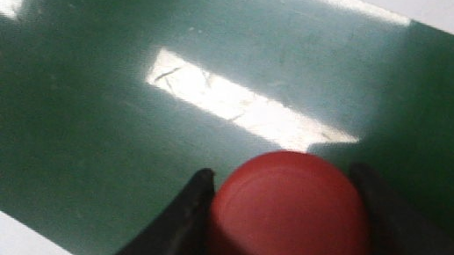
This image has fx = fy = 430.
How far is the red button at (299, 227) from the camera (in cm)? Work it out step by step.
Physical size ≈ 3.3 cm
Opposite edges: (209, 227), (368, 227)
Apparent size = 368 − 209 = 159 px
Depth = focal length × physical size / apparent size = 430 × 3.3 / 159 = 8.9 cm
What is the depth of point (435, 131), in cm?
17.0
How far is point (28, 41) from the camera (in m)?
0.21
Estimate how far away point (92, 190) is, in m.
0.19
